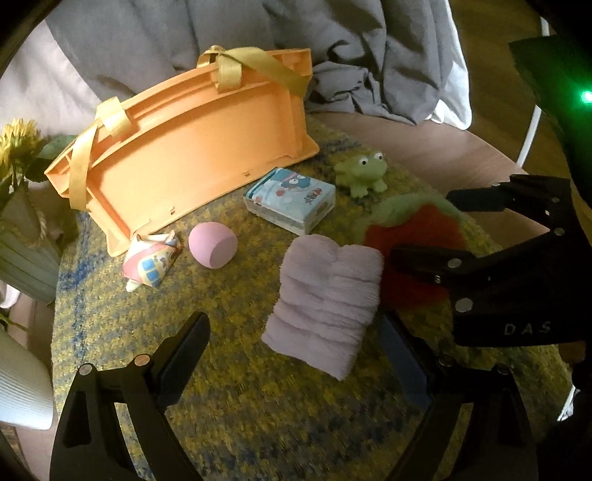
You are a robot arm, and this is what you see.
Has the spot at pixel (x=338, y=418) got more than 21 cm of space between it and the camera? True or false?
false
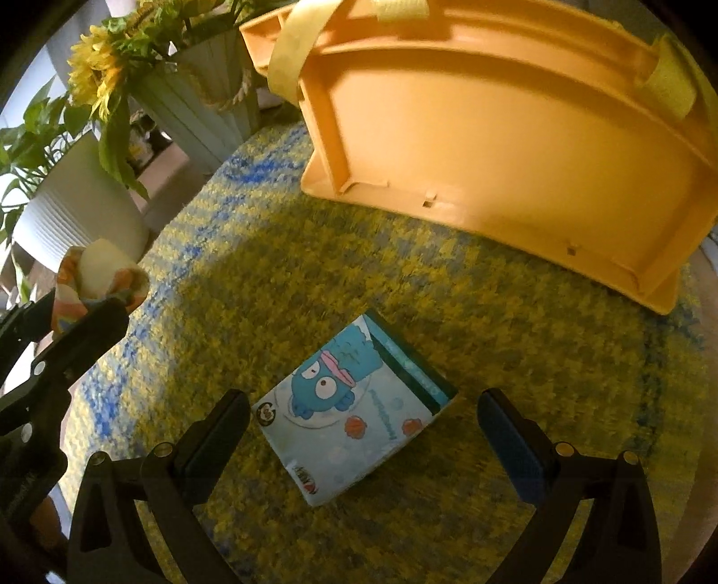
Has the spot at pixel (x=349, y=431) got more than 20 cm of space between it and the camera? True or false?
false
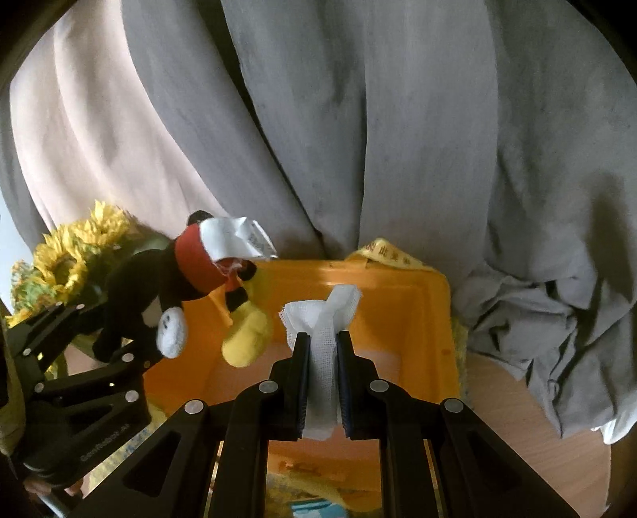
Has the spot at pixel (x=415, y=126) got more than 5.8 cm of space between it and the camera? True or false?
true
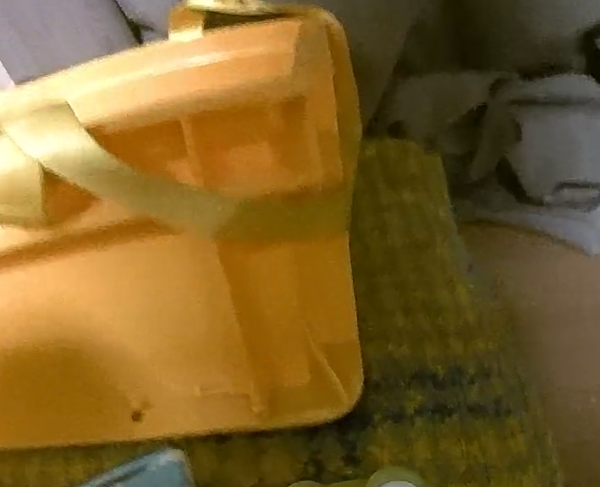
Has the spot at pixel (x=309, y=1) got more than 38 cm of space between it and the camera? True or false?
false
